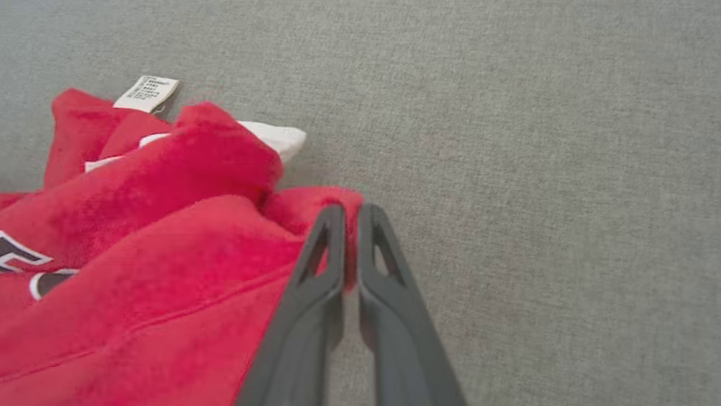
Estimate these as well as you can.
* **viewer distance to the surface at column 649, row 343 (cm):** 16.6
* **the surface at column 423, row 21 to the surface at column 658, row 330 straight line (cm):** 18.0
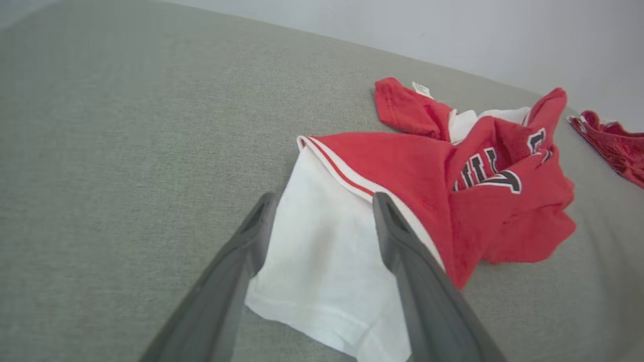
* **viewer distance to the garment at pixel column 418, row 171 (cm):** 16.5
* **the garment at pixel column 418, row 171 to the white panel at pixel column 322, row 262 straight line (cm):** 8.6
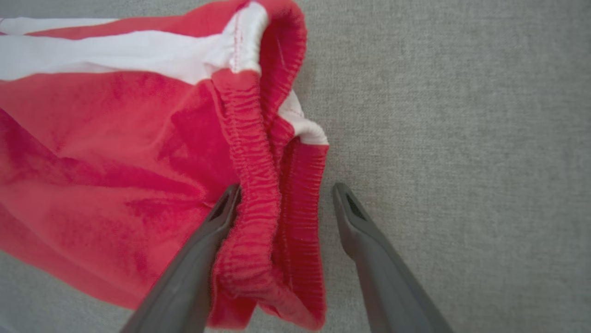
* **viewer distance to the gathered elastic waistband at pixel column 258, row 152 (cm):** 8.1
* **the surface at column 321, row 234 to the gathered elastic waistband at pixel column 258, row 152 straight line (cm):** 4.5
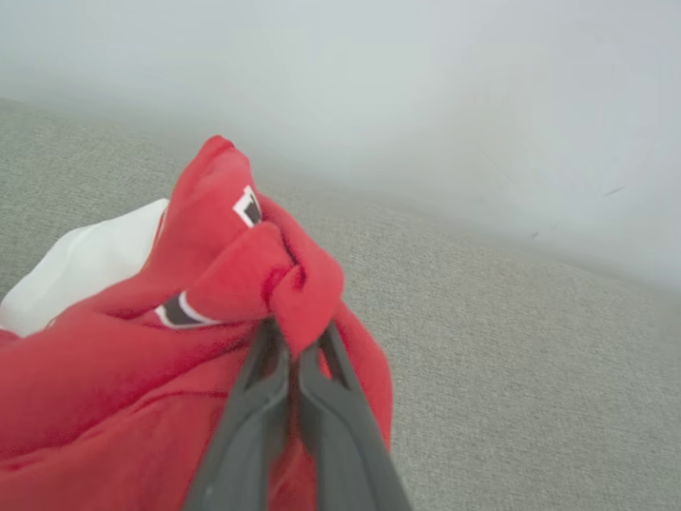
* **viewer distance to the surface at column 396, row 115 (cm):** 42.8
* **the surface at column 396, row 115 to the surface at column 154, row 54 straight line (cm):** 21.6
